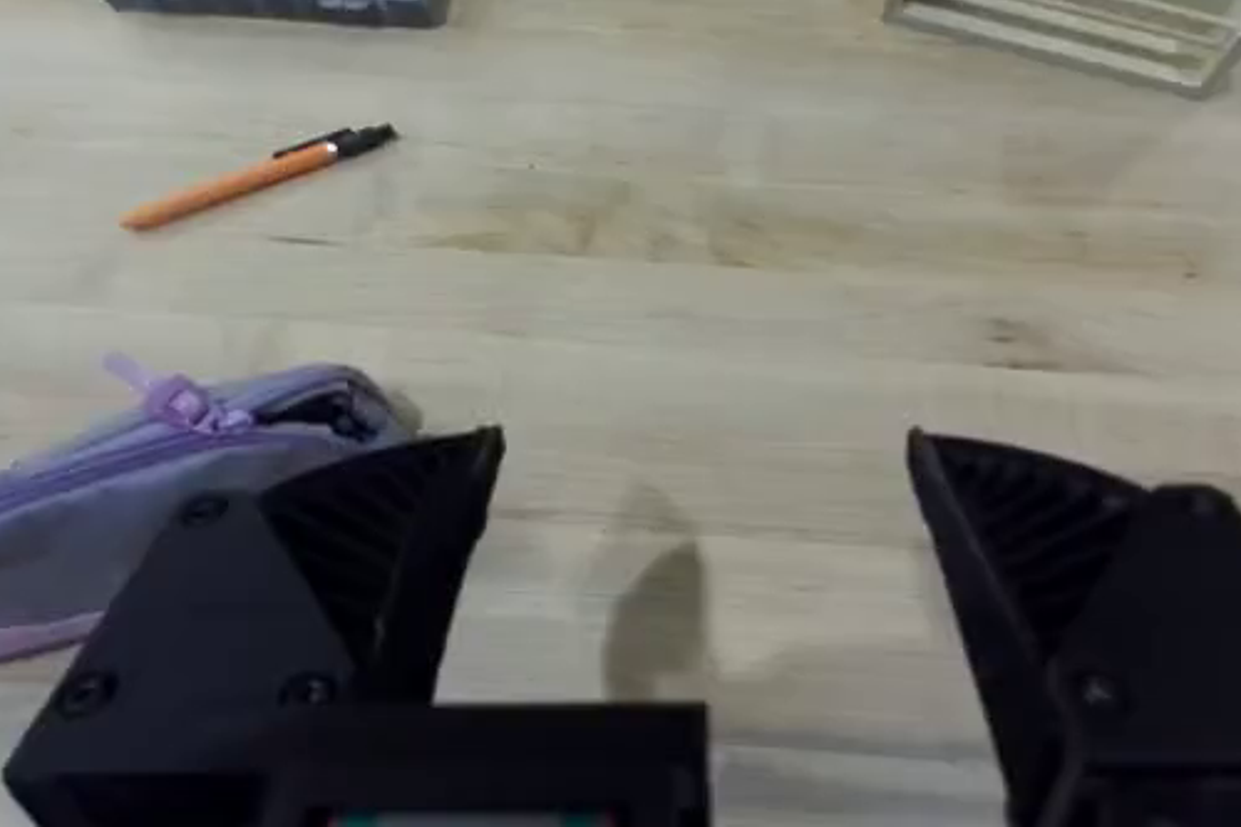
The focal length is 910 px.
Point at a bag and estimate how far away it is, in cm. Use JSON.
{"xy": [127, 517], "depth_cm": 34.5}
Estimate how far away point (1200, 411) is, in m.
0.441
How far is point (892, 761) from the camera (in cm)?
39.3
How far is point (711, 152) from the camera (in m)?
0.490
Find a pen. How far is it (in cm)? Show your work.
Location: (259, 175)
Endpoints: (120, 223), (393, 126)
Size in pixels = sqrt((393 - 120)**2 + (223 - 126)**2) = 290 px
Actual size ~ 14.9 cm
Depth = focal length * actual size / size in pixels = 910 * 14.9 / 290 = 46.8 cm
